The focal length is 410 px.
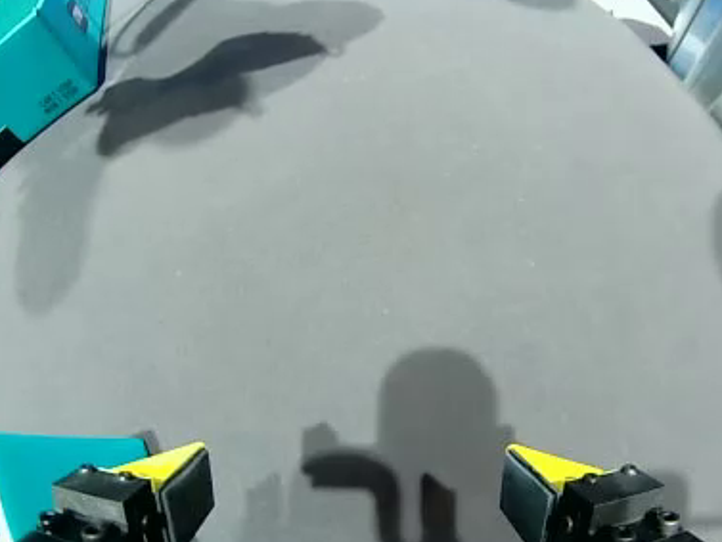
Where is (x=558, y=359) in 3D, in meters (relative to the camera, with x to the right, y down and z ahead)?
(0.127, 0.055, 0.236)

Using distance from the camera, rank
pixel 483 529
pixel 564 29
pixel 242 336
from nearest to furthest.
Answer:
pixel 483 529 → pixel 242 336 → pixel 564 29

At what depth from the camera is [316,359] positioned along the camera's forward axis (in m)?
0.249

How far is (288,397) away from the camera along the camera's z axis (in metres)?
0.242

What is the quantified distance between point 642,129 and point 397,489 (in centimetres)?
36.8

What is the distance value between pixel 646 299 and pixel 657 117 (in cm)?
20.2

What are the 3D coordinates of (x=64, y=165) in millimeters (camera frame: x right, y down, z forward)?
(-316, -120, 338)

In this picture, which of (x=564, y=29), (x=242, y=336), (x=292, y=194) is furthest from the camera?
(x=564, y=29)

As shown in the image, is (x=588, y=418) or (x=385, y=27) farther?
(x=385, y=27)

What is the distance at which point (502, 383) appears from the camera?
23.4 cm

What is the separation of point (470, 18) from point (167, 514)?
0.458 meters

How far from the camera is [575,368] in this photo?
9.13 inches

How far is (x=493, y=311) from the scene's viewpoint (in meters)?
0.250

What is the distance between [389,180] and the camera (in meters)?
0.290

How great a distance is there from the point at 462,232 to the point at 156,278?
0.226 metres

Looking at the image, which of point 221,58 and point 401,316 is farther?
point 221,58

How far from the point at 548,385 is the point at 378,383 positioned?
4.30 inches

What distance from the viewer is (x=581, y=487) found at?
0.069m

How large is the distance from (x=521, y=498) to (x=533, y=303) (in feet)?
0.593

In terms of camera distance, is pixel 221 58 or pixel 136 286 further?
pixel 221 58

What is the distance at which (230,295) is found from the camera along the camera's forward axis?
26.9 cm

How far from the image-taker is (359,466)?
0.223 m

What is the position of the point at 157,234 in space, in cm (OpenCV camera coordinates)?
(-16.0, -3.1, 29.2)
